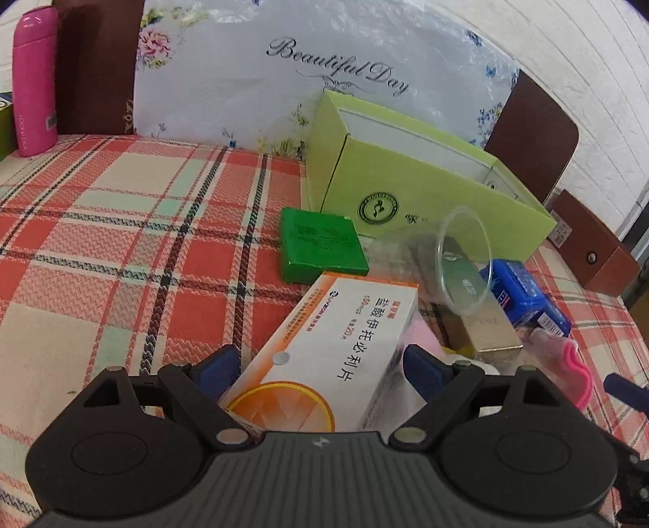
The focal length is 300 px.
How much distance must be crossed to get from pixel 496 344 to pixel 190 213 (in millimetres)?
240

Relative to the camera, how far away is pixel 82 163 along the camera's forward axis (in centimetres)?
22.7

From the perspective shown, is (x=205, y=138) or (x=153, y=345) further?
(x=205, y=138)

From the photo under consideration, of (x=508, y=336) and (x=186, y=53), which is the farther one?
(x=186, y=53)

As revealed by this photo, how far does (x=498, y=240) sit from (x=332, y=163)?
0.649 ft

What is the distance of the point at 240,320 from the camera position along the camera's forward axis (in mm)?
176

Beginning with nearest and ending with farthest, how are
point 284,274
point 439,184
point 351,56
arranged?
point 284,274 → point 439,184 → point 351,56

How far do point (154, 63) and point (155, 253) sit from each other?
0.243 metres

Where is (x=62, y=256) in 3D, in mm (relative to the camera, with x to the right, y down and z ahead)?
(-181, -13, 154)

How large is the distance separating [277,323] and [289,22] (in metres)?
0.305

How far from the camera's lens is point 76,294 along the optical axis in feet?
0.469

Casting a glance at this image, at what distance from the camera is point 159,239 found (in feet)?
0.640

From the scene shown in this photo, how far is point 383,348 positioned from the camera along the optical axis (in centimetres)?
13.8

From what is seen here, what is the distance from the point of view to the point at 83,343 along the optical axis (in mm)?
127

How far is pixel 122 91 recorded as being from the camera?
0.255 m

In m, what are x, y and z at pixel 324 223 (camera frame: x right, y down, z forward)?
(0.003, -0.040, 0.233)

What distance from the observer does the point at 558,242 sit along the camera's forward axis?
460mm
